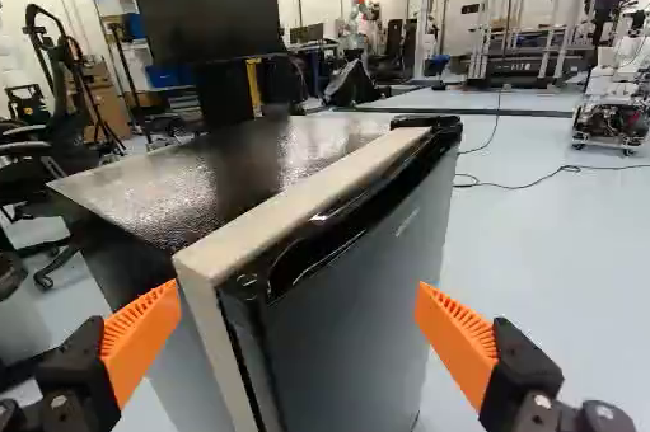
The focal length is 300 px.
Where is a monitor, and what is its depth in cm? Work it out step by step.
Pixel: (209, 10)
Edges: (144, 22), (276, 1)
Size in pixels = √((276 − 144)² + (22 − 1)²) = 134 px
Real size ≈ 156.0 cm
Distance = focal length × real size ÷ size in pixels = 300 × 156.0 ÷ 134 = 349.3 cm
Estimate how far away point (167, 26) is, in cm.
354.7
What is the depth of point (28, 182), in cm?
130.6
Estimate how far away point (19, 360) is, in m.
1.063
